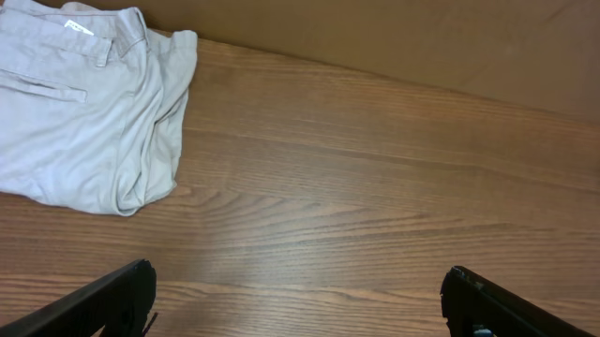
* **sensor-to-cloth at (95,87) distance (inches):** 15.7
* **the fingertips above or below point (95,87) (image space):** below
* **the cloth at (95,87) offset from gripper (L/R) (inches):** left 10.8
